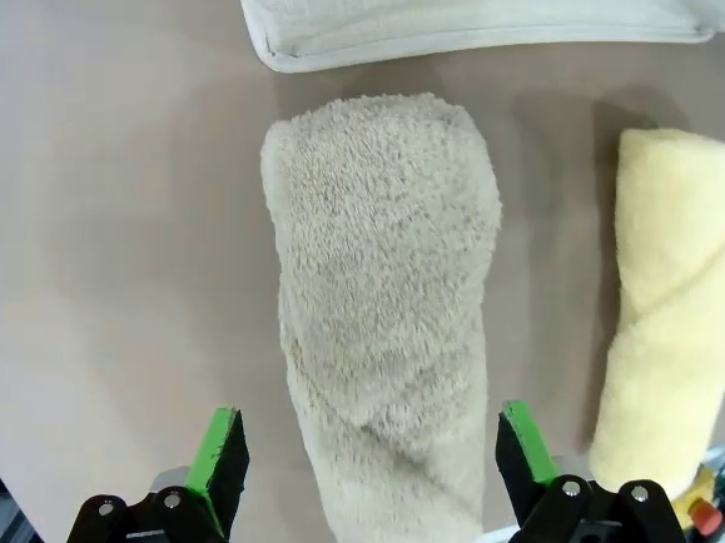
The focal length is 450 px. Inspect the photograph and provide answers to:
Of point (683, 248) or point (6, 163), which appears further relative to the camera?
point (6, 163)

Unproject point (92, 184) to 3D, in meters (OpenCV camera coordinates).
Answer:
(-0.145, -0.048, 0.211)

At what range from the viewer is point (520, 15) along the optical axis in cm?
17.7

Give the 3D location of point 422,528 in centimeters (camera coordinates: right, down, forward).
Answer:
(2.6, 11.2, 17.5)

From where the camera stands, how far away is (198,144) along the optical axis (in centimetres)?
21.1

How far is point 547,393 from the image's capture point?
0.849 ft

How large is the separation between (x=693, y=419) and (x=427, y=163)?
20.0cm

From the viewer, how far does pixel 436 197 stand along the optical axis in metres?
0.147

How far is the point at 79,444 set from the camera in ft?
0.820

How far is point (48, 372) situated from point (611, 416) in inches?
13.62

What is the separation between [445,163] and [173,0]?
0.168 metres

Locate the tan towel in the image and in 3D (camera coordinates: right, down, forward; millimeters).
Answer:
[385,319], at (8, 16, 153)

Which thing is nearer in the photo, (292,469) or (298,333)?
(298,333)

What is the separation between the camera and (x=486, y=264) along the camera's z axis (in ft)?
0.521

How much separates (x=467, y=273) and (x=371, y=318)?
0.120 feet

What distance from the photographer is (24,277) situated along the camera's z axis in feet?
0.721

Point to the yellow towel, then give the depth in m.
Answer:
(680,307), 0.183 m

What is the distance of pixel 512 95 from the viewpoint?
214 millimetres

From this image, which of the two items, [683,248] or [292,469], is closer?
[683,248]
